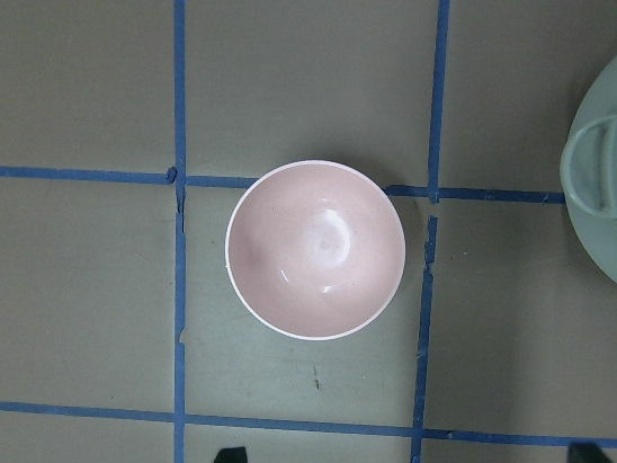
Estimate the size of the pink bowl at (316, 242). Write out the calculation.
True size ≈ 14.6 cm
Edges: (225, 250), (404, 250)
Size in the image = 404 - 225 = 179 px
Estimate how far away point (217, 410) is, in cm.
52.2
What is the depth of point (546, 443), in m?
0.515
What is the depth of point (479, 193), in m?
0.483
